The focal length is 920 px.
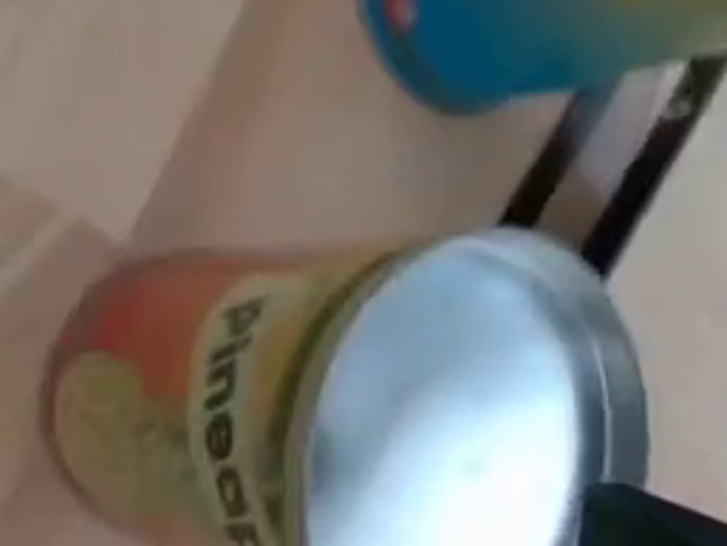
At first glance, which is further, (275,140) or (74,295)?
(275,140)

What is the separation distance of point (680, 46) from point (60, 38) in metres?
0.126

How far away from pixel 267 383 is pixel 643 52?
0.118m

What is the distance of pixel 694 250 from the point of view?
0.259m

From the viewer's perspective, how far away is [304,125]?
0.233 m

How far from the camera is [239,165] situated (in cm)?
22.1

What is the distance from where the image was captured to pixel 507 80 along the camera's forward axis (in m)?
0.229

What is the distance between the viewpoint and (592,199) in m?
0.247

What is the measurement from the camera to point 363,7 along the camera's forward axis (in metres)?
0.243

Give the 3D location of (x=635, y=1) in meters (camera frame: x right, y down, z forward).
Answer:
(0.050, -0.051, 0.190)

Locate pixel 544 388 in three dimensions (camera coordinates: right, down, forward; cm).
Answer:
(2.7, 1.8, 14.6)

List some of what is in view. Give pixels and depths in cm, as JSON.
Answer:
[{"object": "pineapple can", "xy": [355, 454], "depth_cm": 12.3}]

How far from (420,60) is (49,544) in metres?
0.147

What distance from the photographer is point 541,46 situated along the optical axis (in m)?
0.211

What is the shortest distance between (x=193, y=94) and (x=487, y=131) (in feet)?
0.304

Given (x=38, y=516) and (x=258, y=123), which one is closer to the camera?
(x=38, y=516)

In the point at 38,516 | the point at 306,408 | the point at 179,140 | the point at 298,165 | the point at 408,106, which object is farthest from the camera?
the point at 408,106

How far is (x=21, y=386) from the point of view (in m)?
0.186
